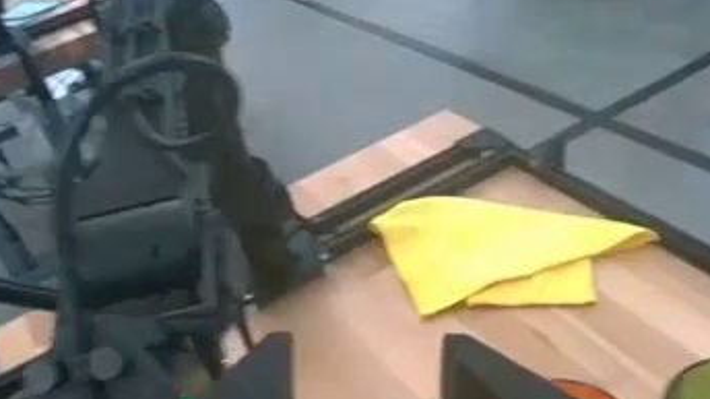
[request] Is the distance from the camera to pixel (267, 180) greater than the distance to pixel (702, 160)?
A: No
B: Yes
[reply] A: No
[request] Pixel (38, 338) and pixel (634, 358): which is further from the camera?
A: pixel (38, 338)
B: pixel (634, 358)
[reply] A: pixel (38, 338)
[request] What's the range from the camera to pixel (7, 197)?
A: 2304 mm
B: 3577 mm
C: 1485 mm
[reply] A: 2304 mm
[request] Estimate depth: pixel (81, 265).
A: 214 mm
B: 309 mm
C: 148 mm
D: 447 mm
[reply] B: 309 mm
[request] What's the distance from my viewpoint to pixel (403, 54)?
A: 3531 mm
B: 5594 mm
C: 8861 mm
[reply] A: 3531 mm
